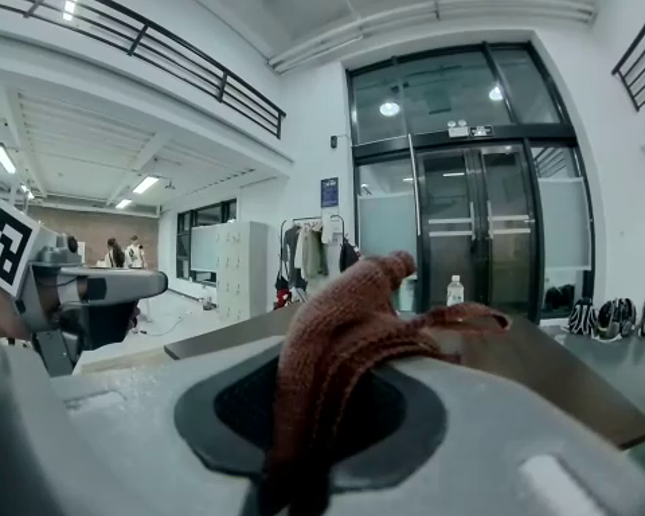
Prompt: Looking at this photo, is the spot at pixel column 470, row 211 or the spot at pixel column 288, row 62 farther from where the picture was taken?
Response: the spot at pixel column 288, row 62

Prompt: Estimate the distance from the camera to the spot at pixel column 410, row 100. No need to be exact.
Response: 2.5 metres

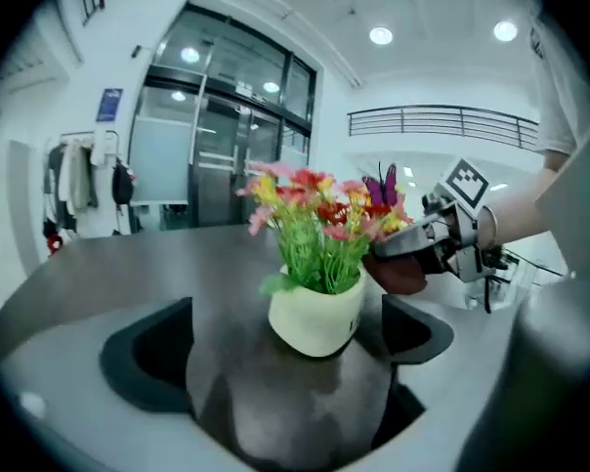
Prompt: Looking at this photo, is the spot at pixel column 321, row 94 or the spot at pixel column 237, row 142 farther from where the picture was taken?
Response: the spot at pixel column 321, row 94

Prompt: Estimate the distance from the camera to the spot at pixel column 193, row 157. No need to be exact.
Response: 1.8 metres

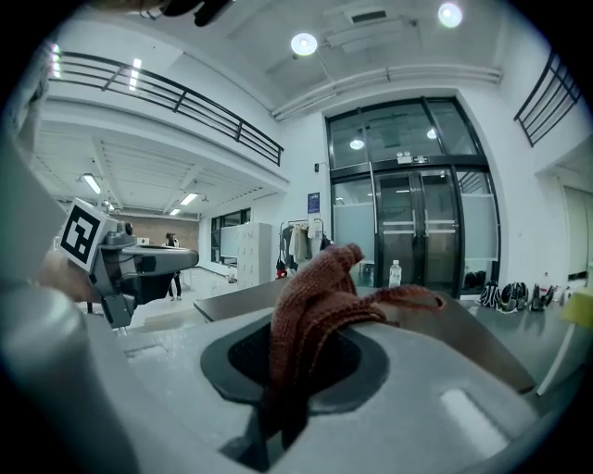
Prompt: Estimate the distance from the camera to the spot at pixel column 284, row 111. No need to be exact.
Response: 3.0 metres

